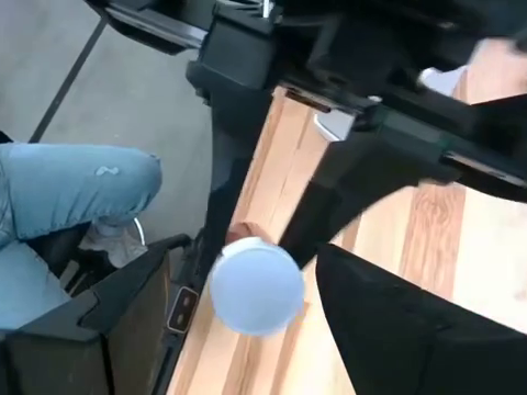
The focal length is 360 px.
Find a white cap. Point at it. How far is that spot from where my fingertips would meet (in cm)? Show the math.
Where the fingertips would meet: pixel (247, 261), depth ~ 10.9 cm
White cap: pixel (256, 288), depth ~ 11.7 cm
Ahead = object depth - fingertip depth = 11.7 - 10.9 = 0.8 cm
Right of the fingertips ~ 0.4 cm
Down from the fingertips ~ 1.0 cm
Distance = sqrt(ahead**2 + right**2 + down**2) = sqrt(0.8**2 + 0.4**2 + 1.0**2) = 1.3 cm
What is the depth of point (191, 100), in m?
1.680
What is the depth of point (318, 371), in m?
0.327
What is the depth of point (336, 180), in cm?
12.2
